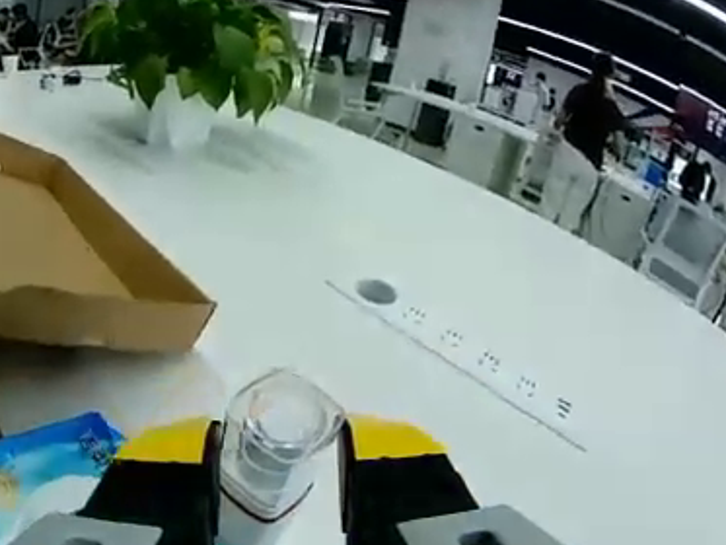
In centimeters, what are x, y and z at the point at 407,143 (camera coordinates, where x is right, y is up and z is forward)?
(52.8, 140.8, 437.0)

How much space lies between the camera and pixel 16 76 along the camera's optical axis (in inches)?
36.39

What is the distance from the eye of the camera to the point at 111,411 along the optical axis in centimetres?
20.0

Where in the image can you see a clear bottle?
(277,442)

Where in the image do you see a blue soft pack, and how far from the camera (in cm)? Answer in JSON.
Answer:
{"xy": [16, 489], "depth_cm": 10.6}

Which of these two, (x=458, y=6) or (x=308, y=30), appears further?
(x=308, y=30)

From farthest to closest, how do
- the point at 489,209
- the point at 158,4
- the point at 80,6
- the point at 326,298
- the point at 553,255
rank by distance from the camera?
the point at 80,6 → the point at 489,209 → the point at 553,255 → the point at 158,4 → the point at 326,298

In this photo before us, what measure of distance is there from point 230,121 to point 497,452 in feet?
2.700

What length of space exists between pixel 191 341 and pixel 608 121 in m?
2.586

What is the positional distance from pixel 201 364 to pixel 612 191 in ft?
9.151

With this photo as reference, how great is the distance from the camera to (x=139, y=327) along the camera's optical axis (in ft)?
0.645

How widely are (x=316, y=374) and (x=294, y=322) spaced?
0.059m

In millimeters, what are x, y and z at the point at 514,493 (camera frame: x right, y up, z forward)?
(110, -149, 237)

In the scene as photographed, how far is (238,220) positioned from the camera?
1.464 feet

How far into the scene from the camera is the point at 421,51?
16.510ft

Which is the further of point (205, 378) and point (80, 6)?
point (80, 6)

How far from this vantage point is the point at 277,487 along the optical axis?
101mm

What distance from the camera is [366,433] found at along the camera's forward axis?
100 millimetres

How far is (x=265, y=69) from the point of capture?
1.813ft
